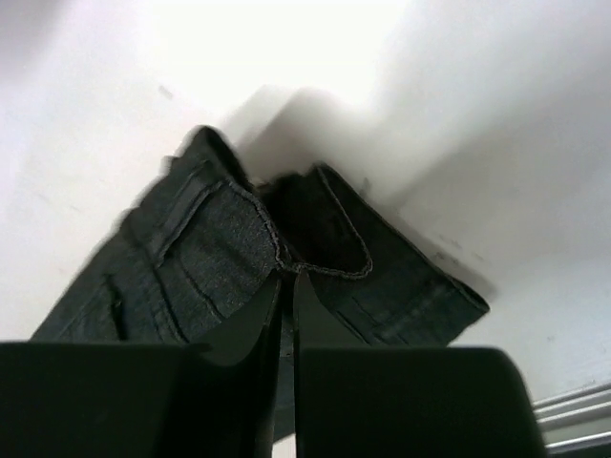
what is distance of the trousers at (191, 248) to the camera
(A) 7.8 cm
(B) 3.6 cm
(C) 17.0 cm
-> (C)
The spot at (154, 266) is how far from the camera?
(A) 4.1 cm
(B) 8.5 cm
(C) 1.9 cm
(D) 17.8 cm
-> (D)
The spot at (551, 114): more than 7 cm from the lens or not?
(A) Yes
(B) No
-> (A)
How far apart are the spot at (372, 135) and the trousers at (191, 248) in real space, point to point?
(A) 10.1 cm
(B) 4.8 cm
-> (A)
